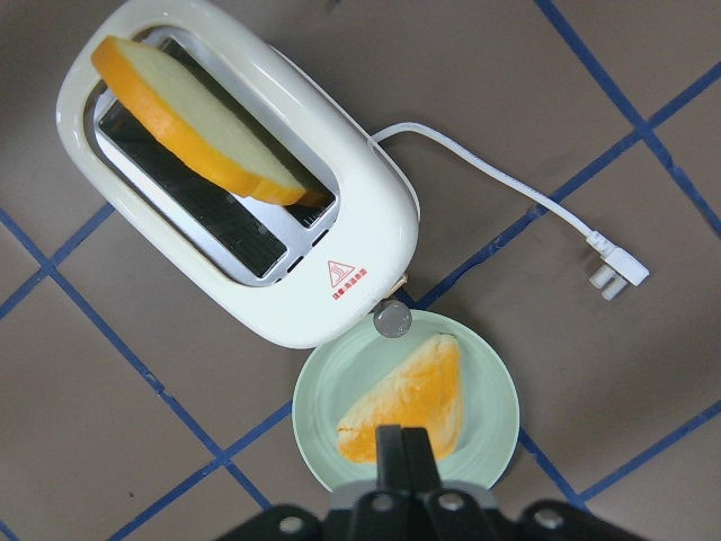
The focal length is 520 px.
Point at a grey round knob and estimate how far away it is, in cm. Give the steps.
Location: (391, 315)
Opposite edges: (373, 318), (411, 318)
Size in the image = 411 − 373 = 38 px
Actual size ≈ 2.4 cm
Depth = focal length × actual size / size in the image = 520 × 2.4 / 38 = 32.8 cm
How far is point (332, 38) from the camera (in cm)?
42.5
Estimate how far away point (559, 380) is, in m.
0.463
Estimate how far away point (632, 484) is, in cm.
47.4
